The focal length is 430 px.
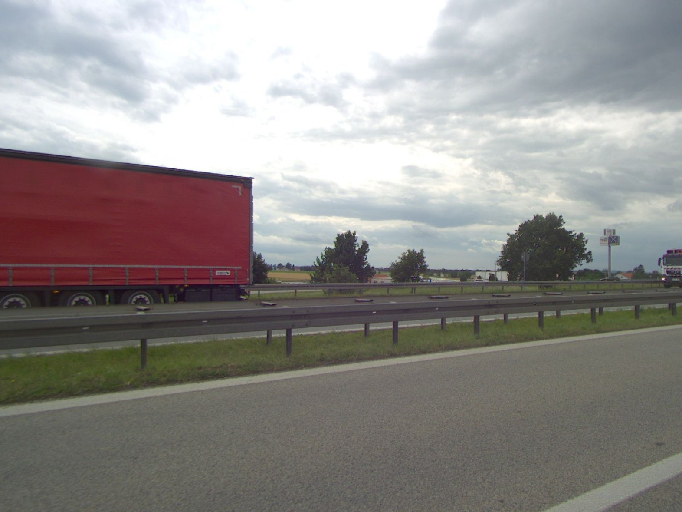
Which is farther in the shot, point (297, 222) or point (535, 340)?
point (297, 222)

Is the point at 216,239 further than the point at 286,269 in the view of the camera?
No

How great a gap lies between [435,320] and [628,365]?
4468 mm

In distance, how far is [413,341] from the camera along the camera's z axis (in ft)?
22.8

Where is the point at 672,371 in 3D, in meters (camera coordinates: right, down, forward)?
(4.30, 1.45, 5.40)

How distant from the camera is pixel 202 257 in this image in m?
12.2

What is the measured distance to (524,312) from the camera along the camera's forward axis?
1157 centimetres

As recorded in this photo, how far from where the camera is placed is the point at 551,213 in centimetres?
5633

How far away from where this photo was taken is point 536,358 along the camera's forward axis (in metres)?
6.03

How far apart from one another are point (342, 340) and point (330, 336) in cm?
48

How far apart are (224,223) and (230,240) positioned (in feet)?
1.63

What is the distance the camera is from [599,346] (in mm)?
6937

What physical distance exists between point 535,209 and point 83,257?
60.2m

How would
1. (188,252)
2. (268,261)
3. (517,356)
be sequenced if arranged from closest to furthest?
(517,356) < (188,252) < (268,261)

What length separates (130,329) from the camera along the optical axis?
5.20 meters

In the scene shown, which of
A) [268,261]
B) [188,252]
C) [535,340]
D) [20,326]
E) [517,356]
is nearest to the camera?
[20,326]

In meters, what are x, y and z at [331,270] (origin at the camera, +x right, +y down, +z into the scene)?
(-0.65, 1.01, 31.14)

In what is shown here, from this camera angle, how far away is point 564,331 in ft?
27.0

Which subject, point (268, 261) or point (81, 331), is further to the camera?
point (268, 261)

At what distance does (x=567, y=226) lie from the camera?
5669 cm

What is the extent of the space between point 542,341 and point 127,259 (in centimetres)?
995

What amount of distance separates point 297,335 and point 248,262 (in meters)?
5.44

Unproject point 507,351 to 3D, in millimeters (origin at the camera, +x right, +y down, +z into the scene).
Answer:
(2559, 1407, 6455)
